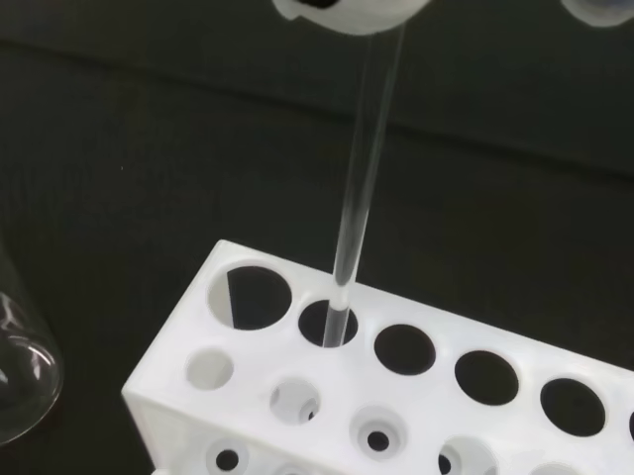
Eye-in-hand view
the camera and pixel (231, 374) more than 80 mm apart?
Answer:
Yep.
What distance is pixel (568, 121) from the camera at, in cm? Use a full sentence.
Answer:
The depth of pixel (568, 121) is 44.4 cm.
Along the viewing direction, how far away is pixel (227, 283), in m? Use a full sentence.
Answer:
From the lens, pixel (227, 283) is about 0.234 m away.
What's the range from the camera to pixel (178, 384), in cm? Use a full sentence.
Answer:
Pixel (178, 384) appears at a camera distance of 19.7 cm.
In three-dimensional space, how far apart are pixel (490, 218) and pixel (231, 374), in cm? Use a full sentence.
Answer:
The distance separating pixel (490, 218) and pixel (231, 374) is roughly 22.5 cm.
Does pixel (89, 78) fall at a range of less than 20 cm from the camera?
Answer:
Nope.
